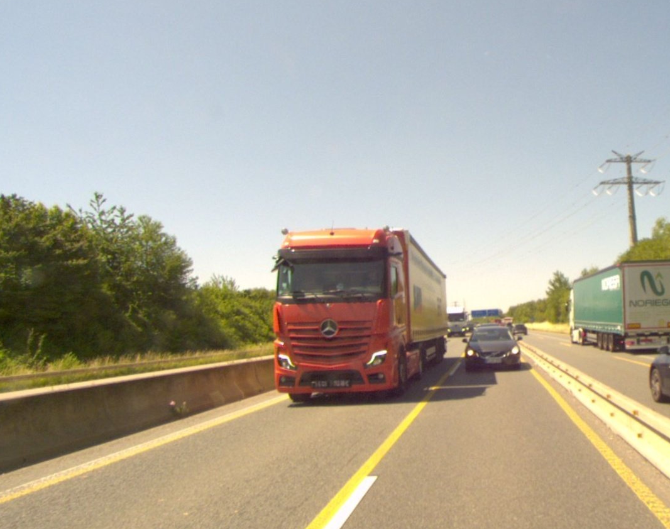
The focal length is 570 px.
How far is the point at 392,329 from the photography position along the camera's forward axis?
12.0 metres

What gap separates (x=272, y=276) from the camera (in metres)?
12.8

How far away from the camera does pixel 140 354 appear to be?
52.7 meters

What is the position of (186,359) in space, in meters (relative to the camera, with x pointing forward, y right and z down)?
(49.55, -10.78, 7.72)

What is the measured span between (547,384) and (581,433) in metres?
6.61

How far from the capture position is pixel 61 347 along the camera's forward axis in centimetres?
4672

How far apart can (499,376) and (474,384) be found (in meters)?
2.27

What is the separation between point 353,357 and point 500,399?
3225mm

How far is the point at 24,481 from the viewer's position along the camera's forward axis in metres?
7.96

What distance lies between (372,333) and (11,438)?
582 cm

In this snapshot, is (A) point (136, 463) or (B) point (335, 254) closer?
(A) point (136, 463)

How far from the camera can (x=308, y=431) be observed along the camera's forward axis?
968 centimetres

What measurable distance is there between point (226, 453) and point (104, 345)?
141 ft

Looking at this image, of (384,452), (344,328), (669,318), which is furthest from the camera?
(669,318)

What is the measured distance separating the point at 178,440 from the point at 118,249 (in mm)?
51621

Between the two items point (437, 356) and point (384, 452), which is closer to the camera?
point (384, 452)

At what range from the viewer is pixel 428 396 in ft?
42.2

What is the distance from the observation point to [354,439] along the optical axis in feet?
28.6

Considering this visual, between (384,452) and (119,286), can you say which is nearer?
(384,452)

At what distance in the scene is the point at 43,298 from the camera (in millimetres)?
46204

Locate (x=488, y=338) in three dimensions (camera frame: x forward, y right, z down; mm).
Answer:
(20615, 5812, 2724)

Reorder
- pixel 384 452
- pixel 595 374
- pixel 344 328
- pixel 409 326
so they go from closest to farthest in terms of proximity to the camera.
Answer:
pixel 384 452 < pixel 344 328 < pixel 409 326 < pixel 595 374

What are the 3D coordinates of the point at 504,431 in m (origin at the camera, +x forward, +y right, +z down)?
(8.17, 2.58, 2.54)
